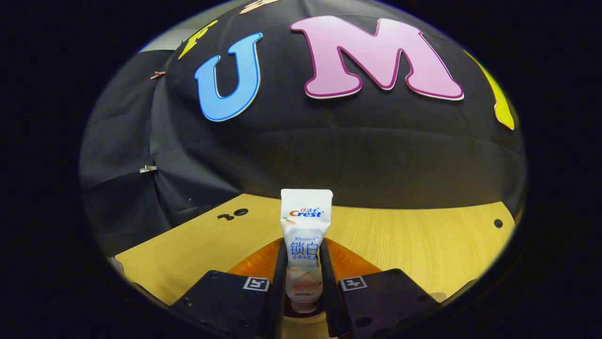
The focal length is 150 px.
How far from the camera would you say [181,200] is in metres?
0.569

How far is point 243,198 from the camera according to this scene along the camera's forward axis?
537mm

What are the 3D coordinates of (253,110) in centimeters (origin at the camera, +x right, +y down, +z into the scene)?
(-12.8, -19.5, 36.5)

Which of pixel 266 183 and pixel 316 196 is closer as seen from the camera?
pixel 316 196

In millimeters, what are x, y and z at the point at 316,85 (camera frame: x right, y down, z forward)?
(32, -214, 273)

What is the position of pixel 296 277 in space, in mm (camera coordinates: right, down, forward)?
(-4, 98, 99)

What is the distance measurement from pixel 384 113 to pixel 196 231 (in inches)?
22.67

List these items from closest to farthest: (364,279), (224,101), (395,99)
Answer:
(364,279), (395,99), (224,101)

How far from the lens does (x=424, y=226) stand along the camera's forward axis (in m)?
0.251

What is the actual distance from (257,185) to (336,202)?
0.927 feet

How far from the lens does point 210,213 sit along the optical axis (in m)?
0.441

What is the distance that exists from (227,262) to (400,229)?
0.384 m

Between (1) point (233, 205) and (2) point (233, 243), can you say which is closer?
(2) point (233, 243)

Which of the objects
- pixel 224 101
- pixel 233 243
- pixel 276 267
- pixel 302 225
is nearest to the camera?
pixel 276 267

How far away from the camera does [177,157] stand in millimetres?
529

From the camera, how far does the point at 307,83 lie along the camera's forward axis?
0.277 meters

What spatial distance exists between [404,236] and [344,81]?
1.282ft

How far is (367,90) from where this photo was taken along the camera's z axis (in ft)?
0.789

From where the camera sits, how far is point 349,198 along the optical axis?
40.5 cm

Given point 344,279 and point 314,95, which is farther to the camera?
point 314,95

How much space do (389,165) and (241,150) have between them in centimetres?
43.2

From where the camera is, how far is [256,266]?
0.084 m

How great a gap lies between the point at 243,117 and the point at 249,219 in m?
0.329
